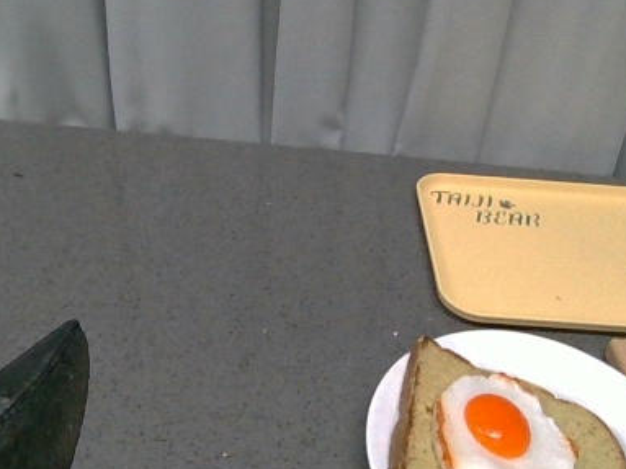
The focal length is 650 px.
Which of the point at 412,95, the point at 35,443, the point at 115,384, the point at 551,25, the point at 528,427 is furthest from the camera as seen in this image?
the point at 412,95

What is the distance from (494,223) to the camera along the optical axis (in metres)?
0.656

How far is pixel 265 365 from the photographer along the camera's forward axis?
46.9cm

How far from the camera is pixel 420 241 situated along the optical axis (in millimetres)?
620

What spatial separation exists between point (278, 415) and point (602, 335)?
0.276 m

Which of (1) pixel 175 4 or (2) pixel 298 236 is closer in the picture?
(2) pixel 298 236

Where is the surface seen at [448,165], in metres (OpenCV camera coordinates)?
(0.154, -0.078, 0.747)

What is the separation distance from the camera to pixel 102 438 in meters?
0.406

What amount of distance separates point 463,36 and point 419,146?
0.135 m

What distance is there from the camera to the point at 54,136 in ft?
2.437

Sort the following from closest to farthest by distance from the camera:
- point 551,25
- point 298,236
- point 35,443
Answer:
point 35,443 < point 298,236 < point 551,25

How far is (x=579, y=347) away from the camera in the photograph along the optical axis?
1.686ft

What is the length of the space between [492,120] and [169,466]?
51.4 centimetres

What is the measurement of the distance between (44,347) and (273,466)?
33.7cm

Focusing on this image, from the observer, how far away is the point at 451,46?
0.671 metres

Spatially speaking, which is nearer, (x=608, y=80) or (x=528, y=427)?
(x=528, y=427)

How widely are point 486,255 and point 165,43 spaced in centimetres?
40.1

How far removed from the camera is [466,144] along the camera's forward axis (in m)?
0.743

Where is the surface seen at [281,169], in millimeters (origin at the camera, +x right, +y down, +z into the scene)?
(-34, -72, 715)

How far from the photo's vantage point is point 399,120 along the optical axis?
737mm

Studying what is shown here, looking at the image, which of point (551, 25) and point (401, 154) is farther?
point (401, 154)

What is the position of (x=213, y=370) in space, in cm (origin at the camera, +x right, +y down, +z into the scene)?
(-7.1, 9.6, 46.2)

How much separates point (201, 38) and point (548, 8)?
356 millimetres
